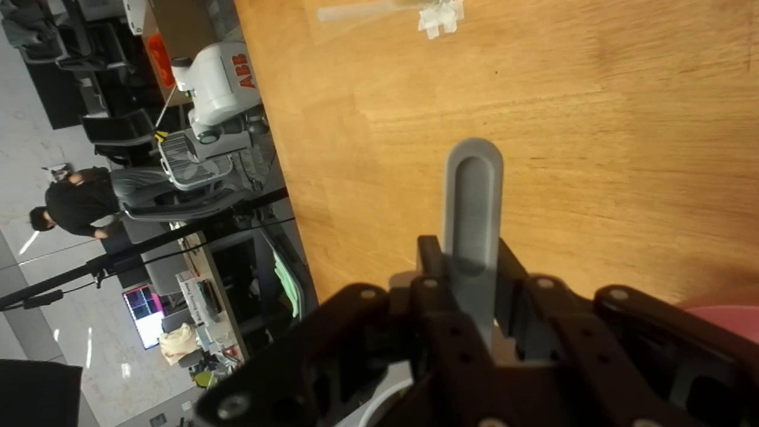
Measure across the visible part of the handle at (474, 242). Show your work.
Actual span ≈ 1.9 cm
Edge pixels: (443, 241), (498, 243)
Apparent span = sqrt((498 - 443)^2 + (243 - 241)^2) = 55 px
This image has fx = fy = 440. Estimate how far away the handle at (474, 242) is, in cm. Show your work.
Distance from the camera = focal length * actual span / apparent span = 440 * 1.9 / 55 = 15.2 cm
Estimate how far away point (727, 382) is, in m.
0.10
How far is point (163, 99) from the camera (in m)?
4.20
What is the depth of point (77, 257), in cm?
452.4
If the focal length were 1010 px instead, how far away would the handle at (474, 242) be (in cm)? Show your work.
Distance from the camera = focal length * actual span / apparent span = 1010 * 1.9 / 55 = 34.9 cm
